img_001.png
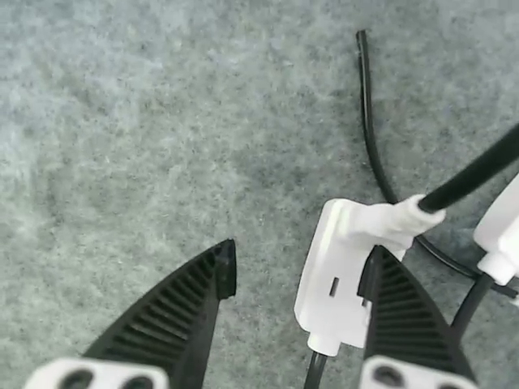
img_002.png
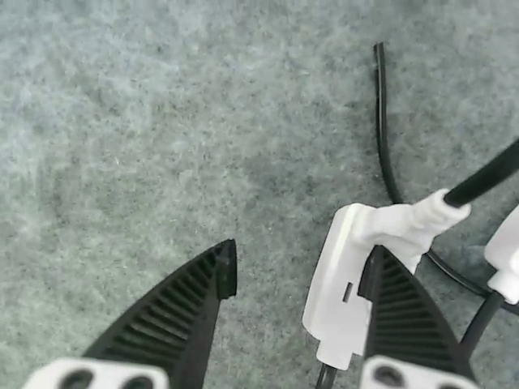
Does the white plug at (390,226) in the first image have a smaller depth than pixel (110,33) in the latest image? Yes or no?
Yes.
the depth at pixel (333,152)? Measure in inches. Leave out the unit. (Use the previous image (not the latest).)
5.8
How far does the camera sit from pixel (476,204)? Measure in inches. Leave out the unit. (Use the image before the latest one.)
5.9
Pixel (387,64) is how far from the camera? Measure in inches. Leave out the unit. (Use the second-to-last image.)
5.7
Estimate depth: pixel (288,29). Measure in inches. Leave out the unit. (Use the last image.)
5.6
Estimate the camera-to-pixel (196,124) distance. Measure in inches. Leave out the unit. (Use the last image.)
5.7
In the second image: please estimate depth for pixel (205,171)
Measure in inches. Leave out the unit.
5.8
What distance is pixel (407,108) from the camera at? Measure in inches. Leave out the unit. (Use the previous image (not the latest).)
5.8
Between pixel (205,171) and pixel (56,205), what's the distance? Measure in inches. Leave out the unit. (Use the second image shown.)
2.4
